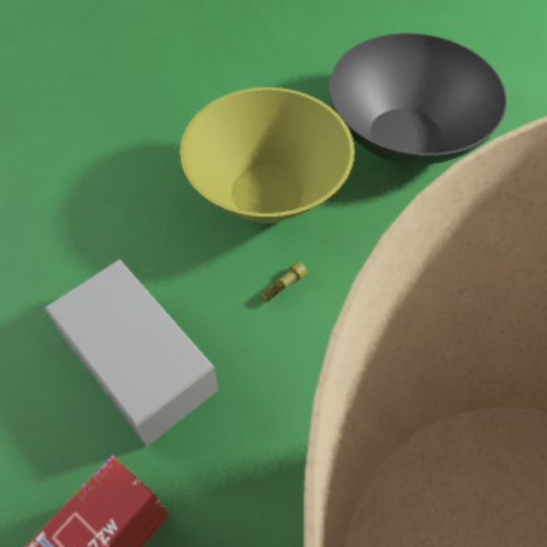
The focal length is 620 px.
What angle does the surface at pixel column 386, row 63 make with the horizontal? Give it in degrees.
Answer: 54°
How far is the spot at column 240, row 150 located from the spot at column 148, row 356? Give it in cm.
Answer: 14.7 cm
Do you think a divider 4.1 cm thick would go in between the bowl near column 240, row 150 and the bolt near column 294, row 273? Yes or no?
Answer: no
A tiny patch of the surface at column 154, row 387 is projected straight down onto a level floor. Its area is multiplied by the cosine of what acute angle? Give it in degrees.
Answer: 0°
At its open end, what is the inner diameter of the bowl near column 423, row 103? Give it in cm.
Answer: 10.3 cm
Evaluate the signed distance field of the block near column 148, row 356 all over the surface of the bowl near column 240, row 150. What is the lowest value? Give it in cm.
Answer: 5.3 cm
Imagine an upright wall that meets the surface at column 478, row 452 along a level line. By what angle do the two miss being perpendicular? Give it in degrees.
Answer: 0°
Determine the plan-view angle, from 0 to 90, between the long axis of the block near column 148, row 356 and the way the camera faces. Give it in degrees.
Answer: 42°
